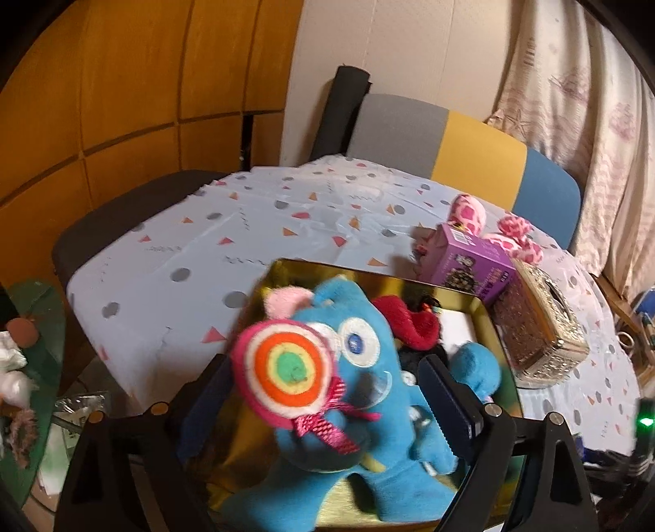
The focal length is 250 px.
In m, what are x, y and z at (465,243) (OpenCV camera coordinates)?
(0.185, -0.056, 0.292)

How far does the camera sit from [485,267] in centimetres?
28.6

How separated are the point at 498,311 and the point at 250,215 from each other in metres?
0.472

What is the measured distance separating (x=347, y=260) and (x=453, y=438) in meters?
0.341

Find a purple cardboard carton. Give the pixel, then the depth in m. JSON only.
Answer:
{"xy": [474, 262], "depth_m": 0.286}

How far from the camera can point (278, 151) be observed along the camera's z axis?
1.338 m

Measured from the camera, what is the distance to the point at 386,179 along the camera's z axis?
0.724 meters

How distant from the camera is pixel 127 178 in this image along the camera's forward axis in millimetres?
560

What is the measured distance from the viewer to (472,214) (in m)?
0.363

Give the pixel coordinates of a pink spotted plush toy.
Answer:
[519, 242]

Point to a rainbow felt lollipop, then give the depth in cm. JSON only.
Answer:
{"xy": [286, 368], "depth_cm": 13.0}

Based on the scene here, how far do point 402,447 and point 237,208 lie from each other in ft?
1.642

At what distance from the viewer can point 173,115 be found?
608 mm

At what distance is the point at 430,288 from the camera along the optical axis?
0.976 feet

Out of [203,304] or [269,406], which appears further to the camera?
[203,304]

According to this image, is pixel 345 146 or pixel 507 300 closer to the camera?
pixel 507 300

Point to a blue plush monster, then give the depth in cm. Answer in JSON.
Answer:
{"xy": [364, 393], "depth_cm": 14.7}

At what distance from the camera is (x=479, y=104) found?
31.67 inches

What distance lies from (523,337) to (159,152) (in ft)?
3.469

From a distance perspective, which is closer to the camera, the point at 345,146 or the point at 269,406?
the point at 269,406

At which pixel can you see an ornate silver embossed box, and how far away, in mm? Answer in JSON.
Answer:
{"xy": [540, 327], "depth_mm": 218}

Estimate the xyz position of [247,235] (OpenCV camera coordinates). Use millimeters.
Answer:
(-136, -87, 419)
